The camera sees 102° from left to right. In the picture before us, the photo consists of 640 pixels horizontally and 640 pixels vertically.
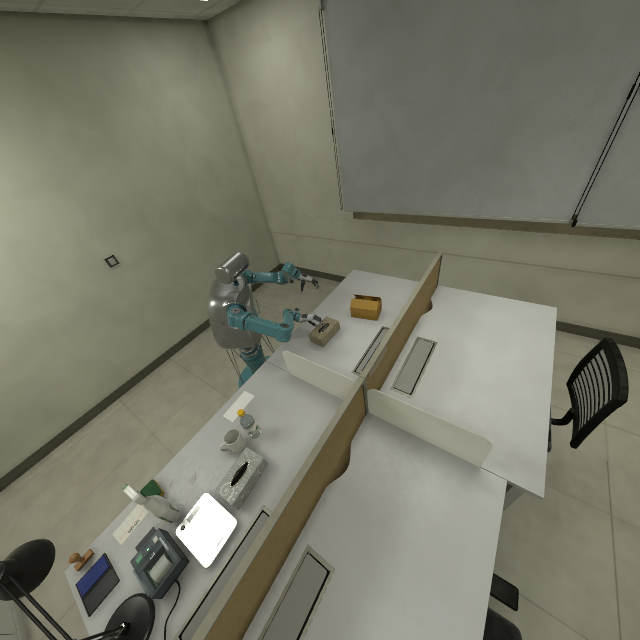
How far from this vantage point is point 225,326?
160.8cm

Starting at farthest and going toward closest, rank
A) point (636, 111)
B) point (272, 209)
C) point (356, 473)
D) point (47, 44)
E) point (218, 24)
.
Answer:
point (272, 209) → point (218, 24) → point (47, 44) → point (636, 111) → point (356, 473)

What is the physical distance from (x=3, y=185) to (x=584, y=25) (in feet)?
11.742

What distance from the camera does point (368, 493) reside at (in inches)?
41.57

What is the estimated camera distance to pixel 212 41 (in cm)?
252.4

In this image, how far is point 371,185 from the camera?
245.2 cm

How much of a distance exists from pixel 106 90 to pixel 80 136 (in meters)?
0.428

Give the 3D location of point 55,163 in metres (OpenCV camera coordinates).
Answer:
(-1.956, -1.157, 1.906)

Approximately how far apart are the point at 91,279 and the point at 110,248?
315mm

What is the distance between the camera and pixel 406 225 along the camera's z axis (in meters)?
2.583

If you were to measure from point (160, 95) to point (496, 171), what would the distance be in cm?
289.7

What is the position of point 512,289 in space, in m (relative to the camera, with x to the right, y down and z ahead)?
(1.795, -0.284, 2.404)

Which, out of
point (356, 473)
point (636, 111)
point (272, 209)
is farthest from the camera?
point (272, 209)

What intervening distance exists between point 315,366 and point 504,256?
205.2 centimetres

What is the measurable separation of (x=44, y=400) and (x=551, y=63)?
431.8cm

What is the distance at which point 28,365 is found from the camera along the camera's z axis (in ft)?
6.810

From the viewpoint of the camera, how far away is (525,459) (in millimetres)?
1052

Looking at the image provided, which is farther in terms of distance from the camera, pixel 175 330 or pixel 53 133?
pixel 175 330

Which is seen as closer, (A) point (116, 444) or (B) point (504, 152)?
(B) point (504, 152)

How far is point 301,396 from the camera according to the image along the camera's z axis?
1454 millimetres

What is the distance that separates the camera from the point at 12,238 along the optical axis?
6.022 ft

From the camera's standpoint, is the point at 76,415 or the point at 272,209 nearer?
the point at 76,415

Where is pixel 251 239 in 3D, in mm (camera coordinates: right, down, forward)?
(-940, -1105, 3538)
